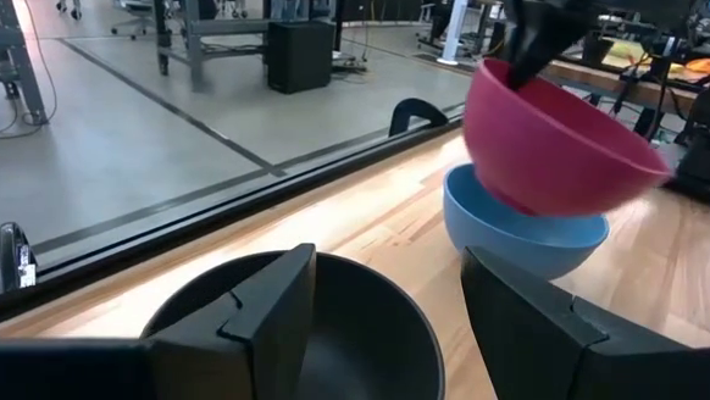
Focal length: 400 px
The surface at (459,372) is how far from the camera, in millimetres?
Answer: Somewhere near 281 millimetres.
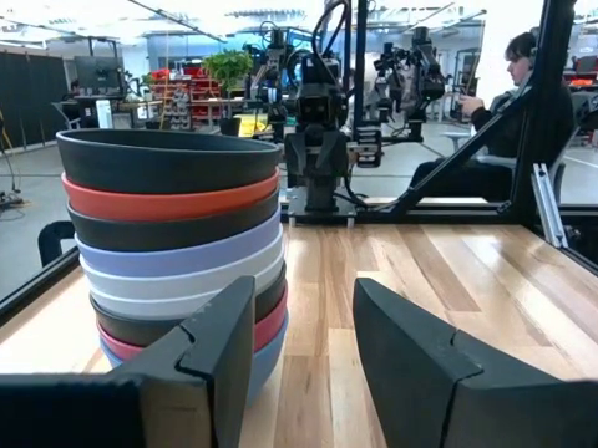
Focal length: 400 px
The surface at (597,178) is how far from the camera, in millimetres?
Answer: Somewhere near 3706 millimetres.
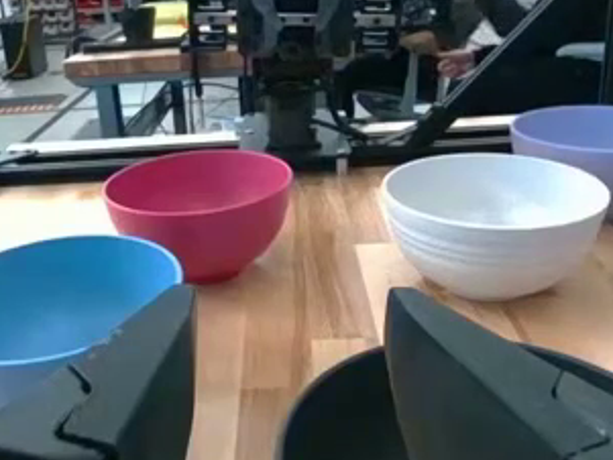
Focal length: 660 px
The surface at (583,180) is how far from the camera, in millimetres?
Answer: Somewhere near 497 millimetres.
